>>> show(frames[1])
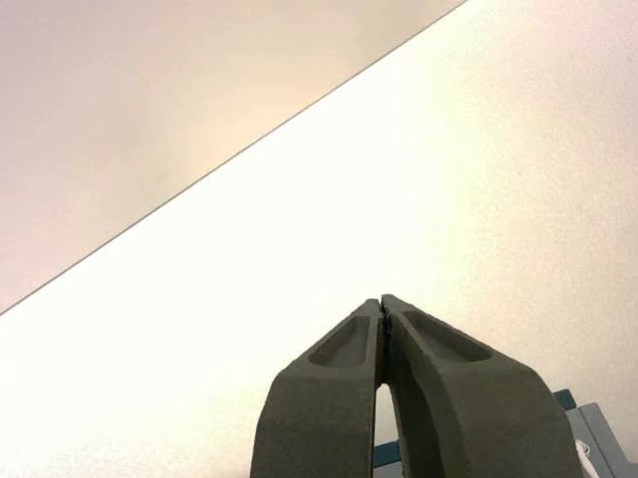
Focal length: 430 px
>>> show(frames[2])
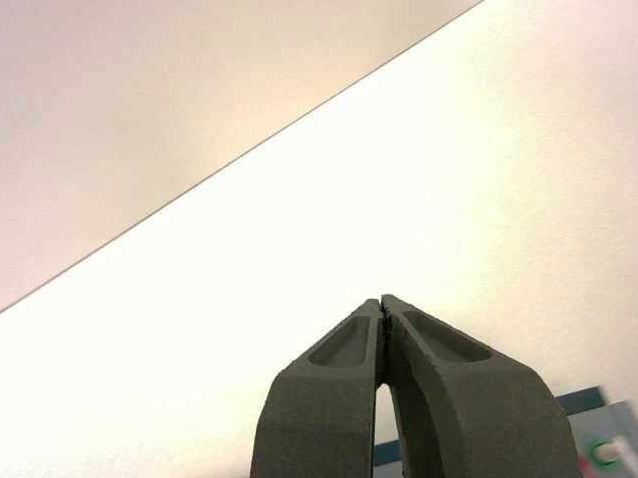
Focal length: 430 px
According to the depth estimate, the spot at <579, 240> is 34.5cm from the camera.
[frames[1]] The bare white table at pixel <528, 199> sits 37.8cm from the camera.
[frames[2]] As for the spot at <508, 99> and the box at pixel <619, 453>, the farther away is the spot at <508, 99>.
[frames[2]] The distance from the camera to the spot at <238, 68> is 39.9cm.
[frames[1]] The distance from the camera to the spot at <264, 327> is 36.6cm.
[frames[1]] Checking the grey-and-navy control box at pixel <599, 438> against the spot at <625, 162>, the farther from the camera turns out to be the spot at <625, 162>.
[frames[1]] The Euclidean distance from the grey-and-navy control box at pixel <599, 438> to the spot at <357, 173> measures 29.6cm.
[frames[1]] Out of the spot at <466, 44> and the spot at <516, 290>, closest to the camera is the spot at <516, 290>.
